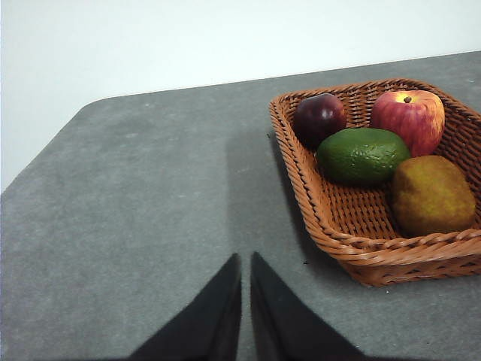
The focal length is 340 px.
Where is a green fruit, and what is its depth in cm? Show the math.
Location: (358, 156)
Edge pixels: (363, 128), (363, 185)
Size in pixels = 185 - 128 = 57 px
Physical size ≈ 5.5 cm
Depth = focal length × physical size / size in pixels = 340 × 5.5 / 57 = 32.8 cm
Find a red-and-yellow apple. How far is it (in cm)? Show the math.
Location: (409, 113)
Edge pixels: (381, 95), (440, 137)
Size in pixels = √((440 - 381)² + (137 - 95)²) = 72 px
Physical size ≈ 7.0 cm
Depth = focal length × physical size / size in pixels = 340 × 7.0 / 72 = 33.1 cm
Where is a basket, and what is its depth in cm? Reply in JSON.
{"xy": [349, 221], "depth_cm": 30.0}
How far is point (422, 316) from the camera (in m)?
0.228
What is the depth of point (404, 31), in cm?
67.6
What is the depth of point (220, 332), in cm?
7.9
